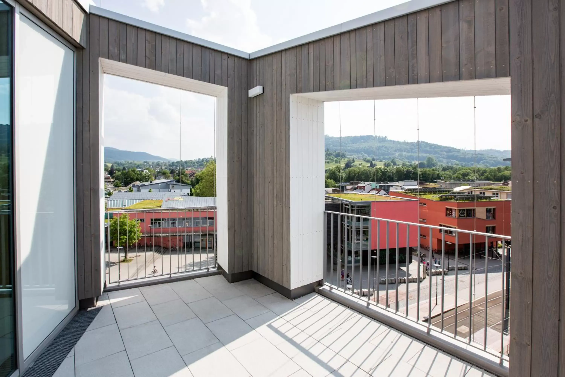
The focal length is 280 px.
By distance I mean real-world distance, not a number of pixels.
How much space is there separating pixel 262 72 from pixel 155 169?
1.74m

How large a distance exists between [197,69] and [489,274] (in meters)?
3.28

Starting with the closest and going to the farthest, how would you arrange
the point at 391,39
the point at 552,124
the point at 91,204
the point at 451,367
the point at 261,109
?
the point at 552,124 < the point at 451,367 < the point at 391,39 < the point at 91,204 < the point at 261,109

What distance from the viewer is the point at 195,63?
3139 millimetres

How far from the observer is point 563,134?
1014 millimetres

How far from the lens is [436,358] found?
6.44 feet

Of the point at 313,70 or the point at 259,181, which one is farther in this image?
the point at 259,181

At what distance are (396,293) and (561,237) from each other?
5.06ft

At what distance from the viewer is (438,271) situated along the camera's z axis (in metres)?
2.28

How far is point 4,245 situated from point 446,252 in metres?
3.06

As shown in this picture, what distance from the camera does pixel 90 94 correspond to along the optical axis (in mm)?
2621

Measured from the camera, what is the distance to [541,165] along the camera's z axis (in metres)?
1.06

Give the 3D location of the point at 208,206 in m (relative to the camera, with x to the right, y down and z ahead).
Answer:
(-1.02, 0.25, 3.87)

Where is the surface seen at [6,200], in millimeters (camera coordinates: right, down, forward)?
(-1723, 77, 1758)

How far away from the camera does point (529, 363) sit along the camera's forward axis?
110 cm

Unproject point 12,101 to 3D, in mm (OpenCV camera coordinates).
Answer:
(-1710, -549, 1786)

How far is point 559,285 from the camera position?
102 cm

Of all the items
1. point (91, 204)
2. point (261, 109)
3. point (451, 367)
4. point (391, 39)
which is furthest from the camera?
point (261, 109)

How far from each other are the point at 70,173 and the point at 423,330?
10.6 feet

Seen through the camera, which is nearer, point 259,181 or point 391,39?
point 391,39

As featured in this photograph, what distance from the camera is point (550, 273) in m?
1.04

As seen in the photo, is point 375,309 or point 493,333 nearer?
point 493,333

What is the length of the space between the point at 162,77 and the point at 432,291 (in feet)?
11.3
